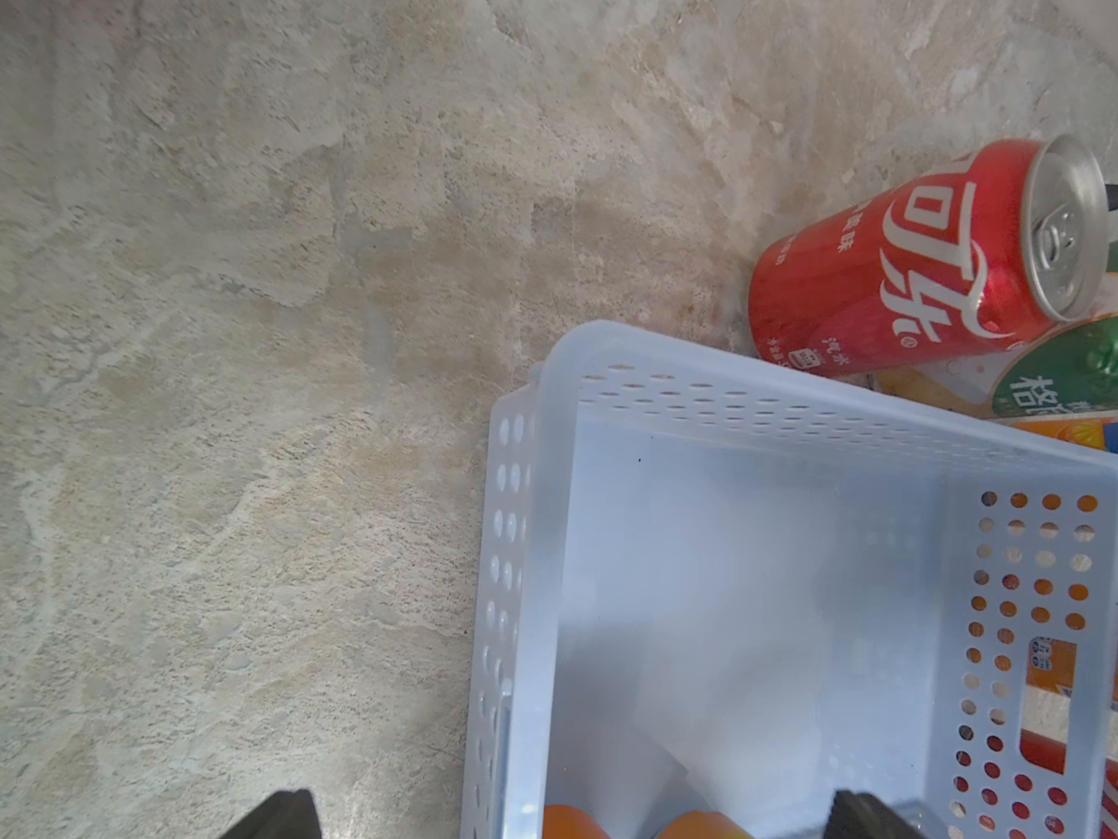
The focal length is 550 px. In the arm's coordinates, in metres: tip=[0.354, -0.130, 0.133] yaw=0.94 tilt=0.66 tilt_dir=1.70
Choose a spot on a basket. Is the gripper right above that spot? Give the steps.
Basket: pixel (748, 380)
Going straight down, the gripper lands at: (414, 638)
Offset right in the image ≈ 0.076 m
Offset up in the image ≈ 0.079 m
Image right, in the arm's axes = (cos(yaw), sin(yaw)) = (cos(0.94), sin(0.94)) = (0.590, 0.808)
Image up, in the arm's axes = (-sin(yaw), cos(yaw)) = (-0.808, 0.590)
Move = offset right × image right + offset up × image up = 0.076 × (0.590, 0.808) + 0.079 × (-0.808, 0.590) = (-0.019, 0.108) m
Goal = tip + move = (0.354, -0.130) + (-0.019, 0.108) = (0.335, -0.022) m
Distance to move = √((-0.019)² + 0.108²) = 0.110 m
Lined up (within 0.02 m)? 0.110 ≥ 0.02, so no
